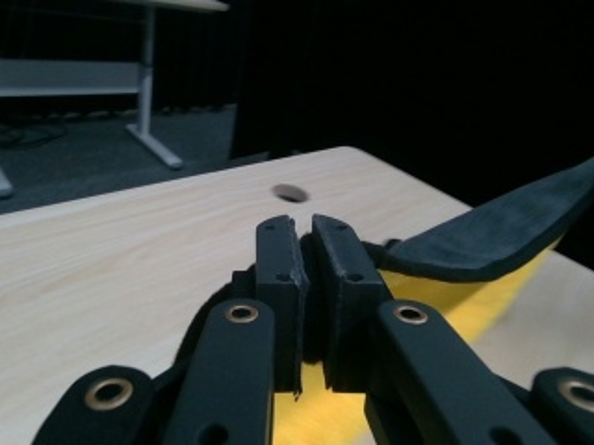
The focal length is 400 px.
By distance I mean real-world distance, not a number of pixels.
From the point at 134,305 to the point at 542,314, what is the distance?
40.7 centimetres

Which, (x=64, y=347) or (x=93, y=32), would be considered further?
(x=93, y=32)

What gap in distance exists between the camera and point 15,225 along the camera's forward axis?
1.135 feet

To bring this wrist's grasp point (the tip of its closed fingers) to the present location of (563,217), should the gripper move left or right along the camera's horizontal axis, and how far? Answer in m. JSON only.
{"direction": "right", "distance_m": 0.180}

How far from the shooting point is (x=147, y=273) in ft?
1.12

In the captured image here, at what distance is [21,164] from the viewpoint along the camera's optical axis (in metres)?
1.64

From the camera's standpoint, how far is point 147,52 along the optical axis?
6.105 feet

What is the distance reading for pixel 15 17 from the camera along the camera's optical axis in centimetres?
162.7

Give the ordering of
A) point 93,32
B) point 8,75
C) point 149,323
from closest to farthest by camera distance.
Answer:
point 149,323, point 8,75, point 93,32

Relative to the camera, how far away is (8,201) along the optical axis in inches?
55.97

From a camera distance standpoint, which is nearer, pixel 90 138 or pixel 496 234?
pixel 496 234

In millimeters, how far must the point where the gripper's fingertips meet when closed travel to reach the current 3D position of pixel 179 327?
219

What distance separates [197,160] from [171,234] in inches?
69.26

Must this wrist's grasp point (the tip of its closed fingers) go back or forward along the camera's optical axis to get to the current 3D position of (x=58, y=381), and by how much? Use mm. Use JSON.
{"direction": "forward", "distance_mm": 127}

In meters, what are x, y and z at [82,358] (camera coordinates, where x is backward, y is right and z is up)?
(-0.257, -0.143, -0.091)

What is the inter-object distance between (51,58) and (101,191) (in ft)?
2.47

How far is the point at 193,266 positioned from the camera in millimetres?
363

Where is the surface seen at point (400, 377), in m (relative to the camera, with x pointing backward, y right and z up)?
(-0.061, 0.015, -0.023)

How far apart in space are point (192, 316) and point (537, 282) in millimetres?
405

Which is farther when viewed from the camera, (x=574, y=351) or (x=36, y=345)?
(x=574, y=351)

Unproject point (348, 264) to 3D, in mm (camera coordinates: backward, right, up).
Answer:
(-85, 10, -9)

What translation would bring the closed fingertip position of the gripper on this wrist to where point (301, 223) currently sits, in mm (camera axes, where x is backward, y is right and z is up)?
(-356, 4, 6)

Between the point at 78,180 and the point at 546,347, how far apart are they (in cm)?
173.2

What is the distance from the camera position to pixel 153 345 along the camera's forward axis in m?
0.28

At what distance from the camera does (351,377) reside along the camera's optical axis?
0.266 feet

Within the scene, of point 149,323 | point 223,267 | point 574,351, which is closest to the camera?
point 149,323

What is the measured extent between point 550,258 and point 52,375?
1.899ft
